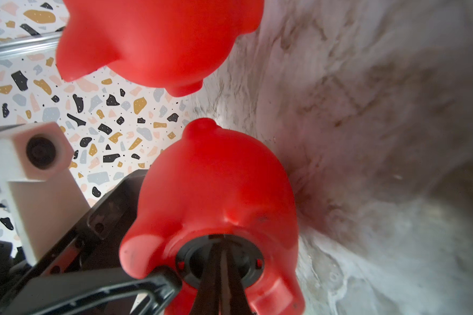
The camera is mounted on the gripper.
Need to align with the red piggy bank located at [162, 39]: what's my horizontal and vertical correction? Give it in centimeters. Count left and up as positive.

+2.8, +9.5

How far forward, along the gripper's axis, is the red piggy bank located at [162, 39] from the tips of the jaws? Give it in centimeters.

3.4

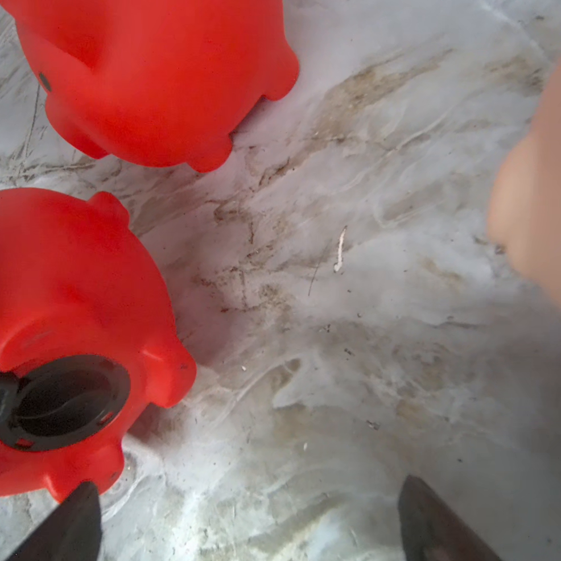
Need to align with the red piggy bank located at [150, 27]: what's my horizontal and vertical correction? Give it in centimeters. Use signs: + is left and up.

+3.6, +10.2

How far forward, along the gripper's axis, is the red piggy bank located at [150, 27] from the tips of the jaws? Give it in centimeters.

9.2

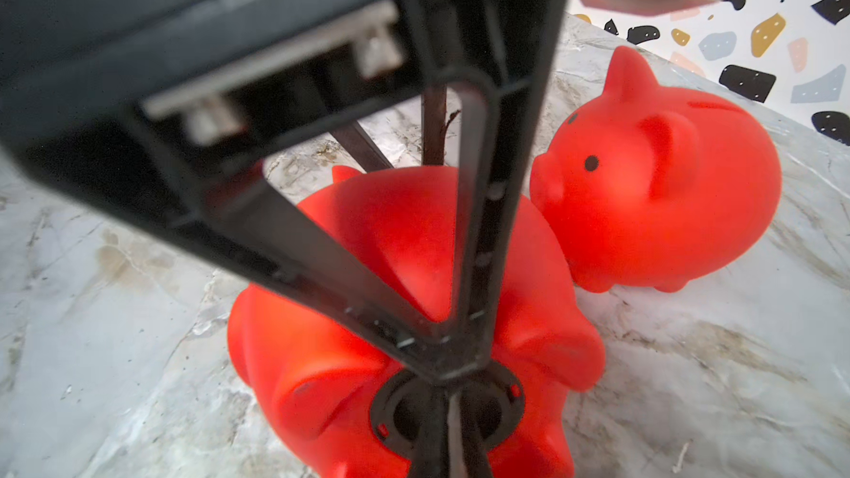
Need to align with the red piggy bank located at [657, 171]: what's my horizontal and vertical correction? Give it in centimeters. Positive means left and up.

-8.5, +4.6

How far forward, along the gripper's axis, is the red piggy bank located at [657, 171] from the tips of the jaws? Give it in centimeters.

6.6

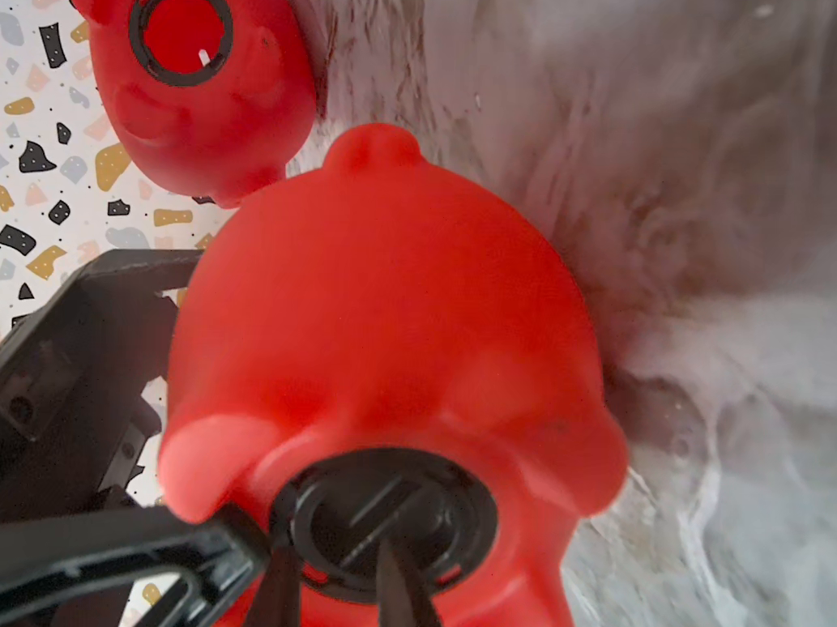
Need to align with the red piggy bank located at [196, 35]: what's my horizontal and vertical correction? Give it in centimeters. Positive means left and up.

+6.4, +6.4

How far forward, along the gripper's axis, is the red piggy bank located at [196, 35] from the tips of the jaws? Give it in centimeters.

19.1

